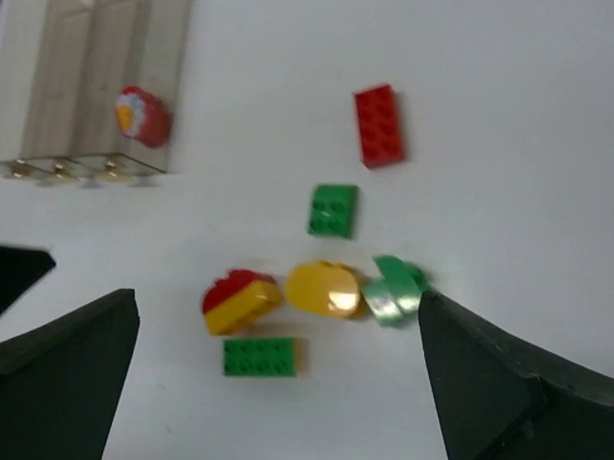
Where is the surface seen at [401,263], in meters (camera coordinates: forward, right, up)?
(0.361, 0.069, -0.024)

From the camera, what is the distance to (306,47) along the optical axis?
47.4cm

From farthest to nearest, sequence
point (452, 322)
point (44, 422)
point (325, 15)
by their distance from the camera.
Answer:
point (325, 15), point (452, 322), point (44, 422)

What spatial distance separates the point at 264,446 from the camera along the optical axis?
412 mm

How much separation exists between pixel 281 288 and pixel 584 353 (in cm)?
23.5

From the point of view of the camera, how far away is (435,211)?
1.277 feet

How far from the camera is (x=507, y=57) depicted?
0.390 m

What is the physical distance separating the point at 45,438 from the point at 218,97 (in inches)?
17.78

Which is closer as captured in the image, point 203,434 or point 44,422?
point 44,422

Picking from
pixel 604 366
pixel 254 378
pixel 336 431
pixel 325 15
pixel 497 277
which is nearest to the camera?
pixel 604 366

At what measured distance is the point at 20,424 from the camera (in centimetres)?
8.6

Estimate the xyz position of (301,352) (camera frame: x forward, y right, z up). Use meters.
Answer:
(0.415, -0.005, -0.103)

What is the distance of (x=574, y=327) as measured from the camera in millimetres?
334

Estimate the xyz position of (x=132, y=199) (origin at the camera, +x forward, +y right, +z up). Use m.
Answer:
(0.533, -0.190, 0.033)

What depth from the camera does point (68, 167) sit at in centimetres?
52.2

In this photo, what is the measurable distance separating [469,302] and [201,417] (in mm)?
258

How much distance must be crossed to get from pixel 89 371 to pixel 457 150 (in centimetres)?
33.9

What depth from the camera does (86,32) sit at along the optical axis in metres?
0.620

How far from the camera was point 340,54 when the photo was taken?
455mm

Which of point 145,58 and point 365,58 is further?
point 145,58

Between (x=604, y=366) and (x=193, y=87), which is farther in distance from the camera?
(x=193, y=87)

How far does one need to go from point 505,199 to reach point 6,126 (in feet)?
1.987

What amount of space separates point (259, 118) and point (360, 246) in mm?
167
